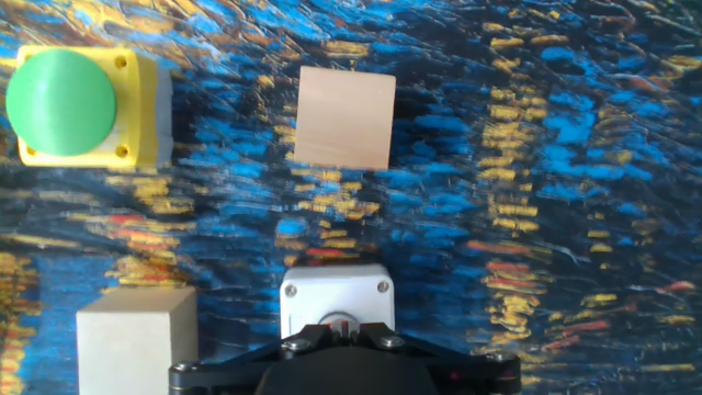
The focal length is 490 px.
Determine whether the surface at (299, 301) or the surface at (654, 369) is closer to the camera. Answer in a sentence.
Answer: The surface at (299, 301) is nearer.
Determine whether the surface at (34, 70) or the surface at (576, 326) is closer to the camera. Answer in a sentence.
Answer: The surface at (34, 70) is nearer.
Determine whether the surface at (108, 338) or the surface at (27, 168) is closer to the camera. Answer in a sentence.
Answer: The surface at (108, 338) is nearer.
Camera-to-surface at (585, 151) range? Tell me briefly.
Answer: About 37.4 cm from the camera.
